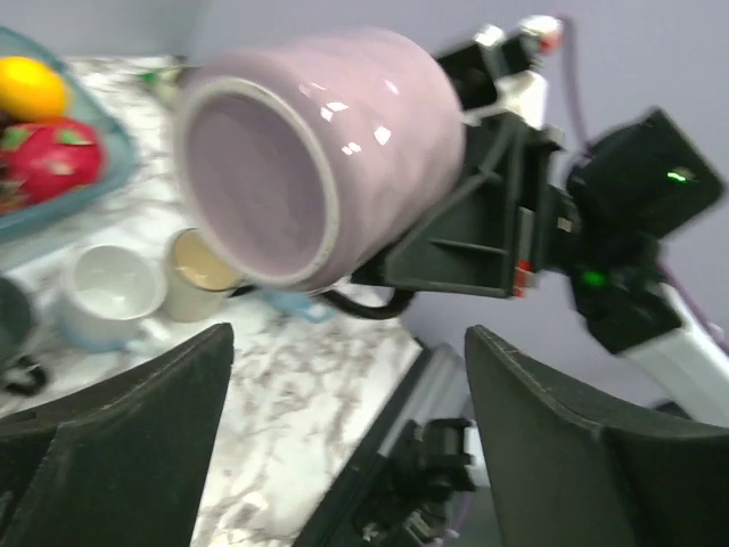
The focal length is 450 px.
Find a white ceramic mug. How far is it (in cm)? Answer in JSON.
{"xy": [112, 287], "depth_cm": 50.6}
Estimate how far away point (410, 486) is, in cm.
58.0
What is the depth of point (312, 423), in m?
0.600
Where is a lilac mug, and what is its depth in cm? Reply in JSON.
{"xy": [317, 143], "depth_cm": 13.2}
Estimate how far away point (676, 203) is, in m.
0.278
